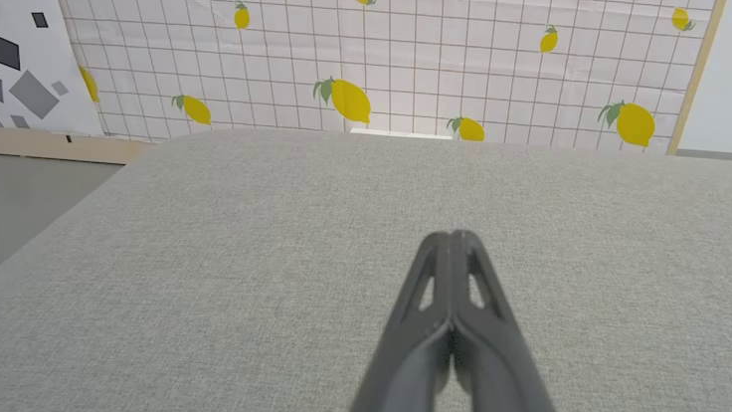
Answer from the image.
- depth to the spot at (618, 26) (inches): 33.8
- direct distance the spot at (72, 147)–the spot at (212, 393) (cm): 118.0
